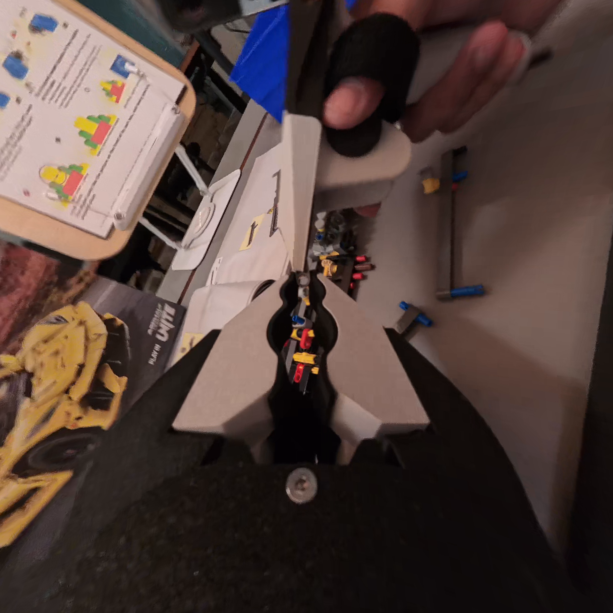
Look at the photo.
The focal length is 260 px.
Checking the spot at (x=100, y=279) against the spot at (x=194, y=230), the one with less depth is the spot at (x=100, y=279).
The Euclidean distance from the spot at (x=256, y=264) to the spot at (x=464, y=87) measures 24.8 centimetres.
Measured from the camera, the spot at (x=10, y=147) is 34.0 centimetres away.
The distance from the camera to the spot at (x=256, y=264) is 32.1 centimetres.
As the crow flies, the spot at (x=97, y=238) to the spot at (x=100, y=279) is 6.8 centimetres.
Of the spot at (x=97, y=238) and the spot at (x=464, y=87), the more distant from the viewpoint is the spot at (x=97, y=238).
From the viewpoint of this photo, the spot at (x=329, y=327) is 10.0 centimetres away.
